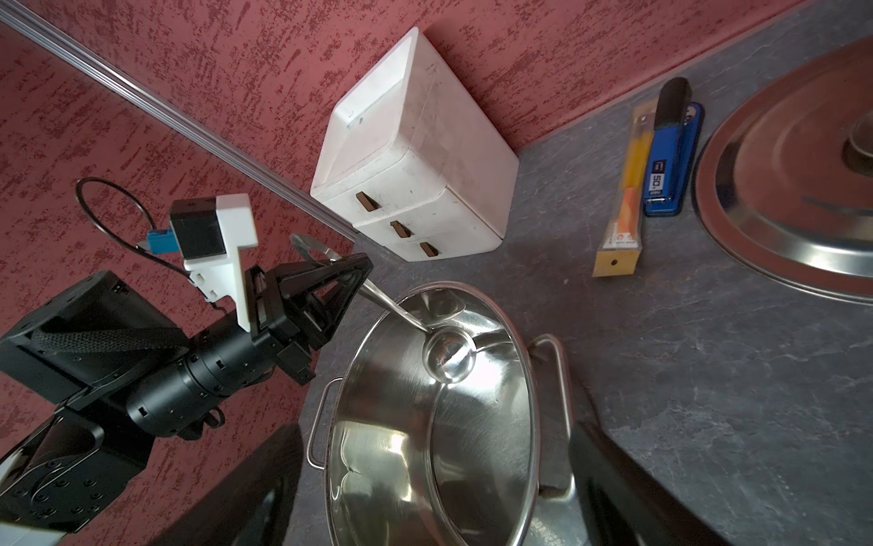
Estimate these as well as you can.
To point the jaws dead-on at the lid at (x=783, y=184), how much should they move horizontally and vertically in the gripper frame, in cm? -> 33.3 right, 2.3 up
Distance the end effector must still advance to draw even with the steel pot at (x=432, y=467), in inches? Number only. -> 8.1
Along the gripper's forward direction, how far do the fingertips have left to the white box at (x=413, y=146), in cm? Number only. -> 36.1
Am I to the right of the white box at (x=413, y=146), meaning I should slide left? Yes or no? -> yes
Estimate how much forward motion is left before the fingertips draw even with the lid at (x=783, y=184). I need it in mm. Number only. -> 233
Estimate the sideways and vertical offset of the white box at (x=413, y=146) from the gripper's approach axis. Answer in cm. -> 2.6 left, 4.0 up
